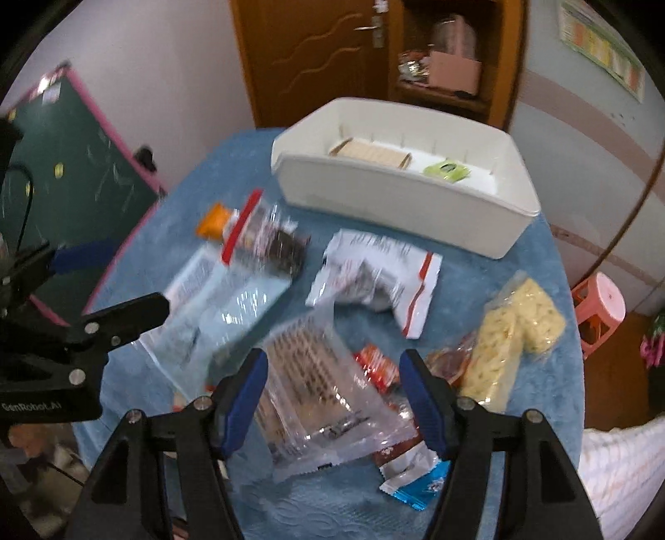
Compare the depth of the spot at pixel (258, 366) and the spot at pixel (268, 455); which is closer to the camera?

the spot at pixel (258, 366)

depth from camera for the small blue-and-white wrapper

0.129 m

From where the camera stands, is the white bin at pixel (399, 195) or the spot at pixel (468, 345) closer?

the spot at pixel (468, 345)

